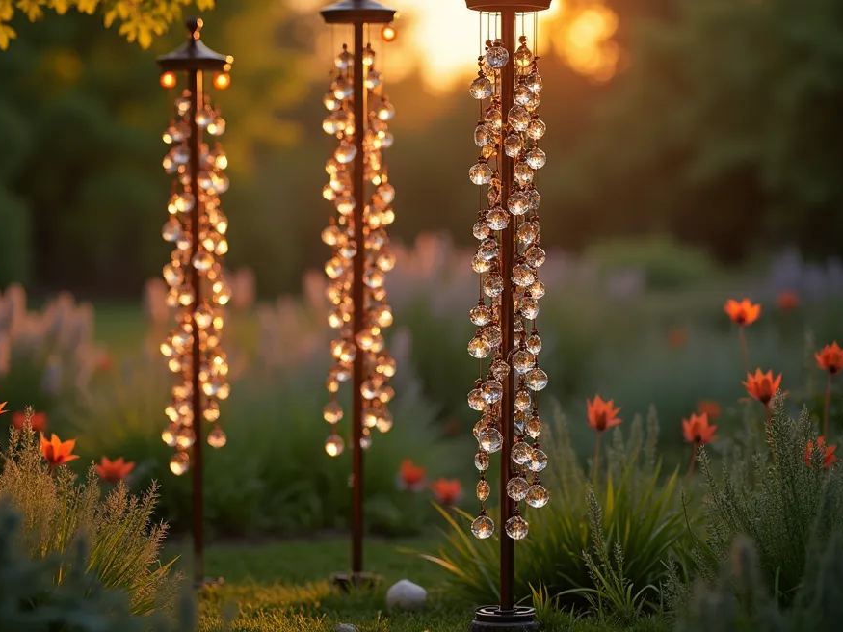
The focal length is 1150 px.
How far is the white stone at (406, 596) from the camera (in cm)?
473.8
